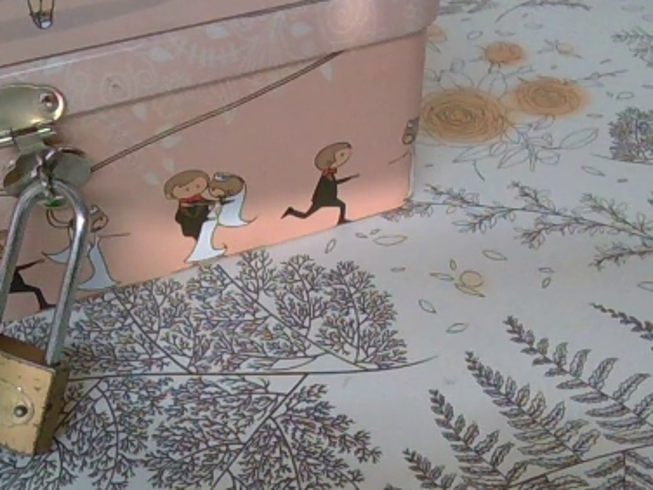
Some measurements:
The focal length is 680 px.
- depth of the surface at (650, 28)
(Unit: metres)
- Looks like 0.343 metres.
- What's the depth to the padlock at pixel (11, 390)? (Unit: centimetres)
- Estimated at 17.7 centimetres.
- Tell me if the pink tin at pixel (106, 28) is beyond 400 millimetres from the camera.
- no
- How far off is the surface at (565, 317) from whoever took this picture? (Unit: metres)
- Looks like 0.216 metres.
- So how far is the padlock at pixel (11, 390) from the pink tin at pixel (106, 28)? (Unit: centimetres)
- About 9.8 centimetres.
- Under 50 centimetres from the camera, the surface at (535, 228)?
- yes
